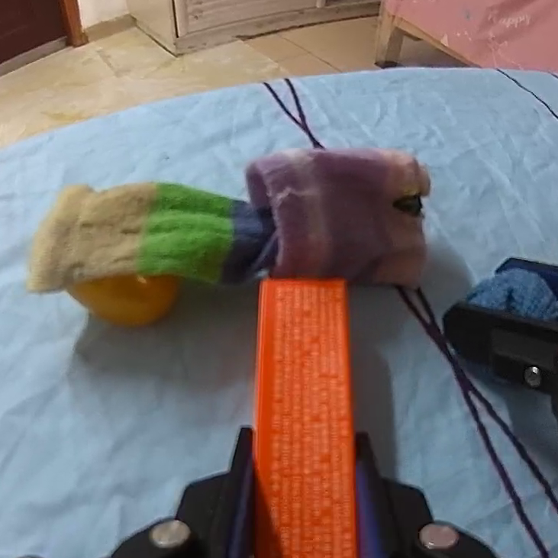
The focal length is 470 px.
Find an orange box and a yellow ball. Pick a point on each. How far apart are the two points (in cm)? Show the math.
Orange box: at (307, 443), depth: about 10.7 cm
Yellow ball: at (131, 302), depth: about 13.3 cm
Difference in the image plane: about 6.2 cm
Depth difference = 13.3 - 10.7 = 2.6 cm
Distance = sqrt(difference in the image plane^2 + depth difference^2) = sqrt(6.2^2 + 2.6^2) = 6.7 cm
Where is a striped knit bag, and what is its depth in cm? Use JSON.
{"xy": [337, 221], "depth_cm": 13.0}
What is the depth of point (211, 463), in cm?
12.6
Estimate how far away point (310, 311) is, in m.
0.125
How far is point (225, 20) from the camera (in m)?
1.722
